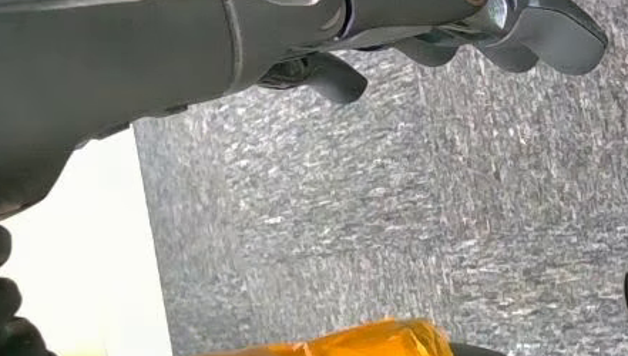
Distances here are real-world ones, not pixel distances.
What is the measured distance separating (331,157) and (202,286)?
0.421 meters

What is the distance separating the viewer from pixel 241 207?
41.39 inches

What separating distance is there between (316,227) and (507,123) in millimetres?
354

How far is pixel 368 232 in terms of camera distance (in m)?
0.834

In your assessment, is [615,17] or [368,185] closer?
[615,17]

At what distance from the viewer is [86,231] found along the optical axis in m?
1.259

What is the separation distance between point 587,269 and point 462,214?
0.544 feet

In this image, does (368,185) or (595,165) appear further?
(368,185)

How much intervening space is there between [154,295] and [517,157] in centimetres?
87.1

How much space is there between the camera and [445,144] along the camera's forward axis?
0.724m

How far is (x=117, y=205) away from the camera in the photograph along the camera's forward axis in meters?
1.311

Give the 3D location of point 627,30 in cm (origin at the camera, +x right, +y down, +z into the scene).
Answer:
(29.7, -14.3, 54.9)

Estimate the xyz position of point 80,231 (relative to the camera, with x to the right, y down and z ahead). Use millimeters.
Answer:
(-432, 103, 1255)

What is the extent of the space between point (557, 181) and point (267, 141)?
49.4 cm

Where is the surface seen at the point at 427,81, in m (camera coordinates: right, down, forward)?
(0.137, -0.116, 0.734)

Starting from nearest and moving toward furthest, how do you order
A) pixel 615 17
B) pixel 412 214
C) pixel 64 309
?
pixel 615 17 → pixel 412 214 → pixel 64 309

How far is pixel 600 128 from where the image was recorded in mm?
577

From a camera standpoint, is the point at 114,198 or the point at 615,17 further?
the point at 114,198

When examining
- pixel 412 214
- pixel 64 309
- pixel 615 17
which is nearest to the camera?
pixel 615 17

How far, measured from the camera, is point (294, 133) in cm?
93.5

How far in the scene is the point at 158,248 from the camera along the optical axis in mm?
1265

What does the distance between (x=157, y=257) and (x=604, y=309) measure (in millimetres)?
916

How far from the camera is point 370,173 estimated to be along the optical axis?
0.819 metres
